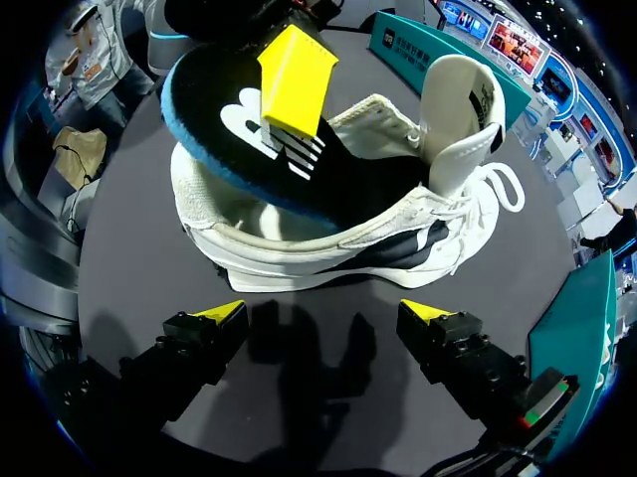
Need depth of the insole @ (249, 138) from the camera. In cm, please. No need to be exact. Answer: 6
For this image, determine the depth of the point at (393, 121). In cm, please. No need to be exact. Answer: 10
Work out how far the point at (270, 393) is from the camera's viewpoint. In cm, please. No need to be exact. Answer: 13
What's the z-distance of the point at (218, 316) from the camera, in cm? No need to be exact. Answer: 9
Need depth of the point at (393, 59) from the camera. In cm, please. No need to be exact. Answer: 37
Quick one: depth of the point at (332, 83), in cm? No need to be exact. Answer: 32
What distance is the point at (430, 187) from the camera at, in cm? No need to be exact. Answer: 9
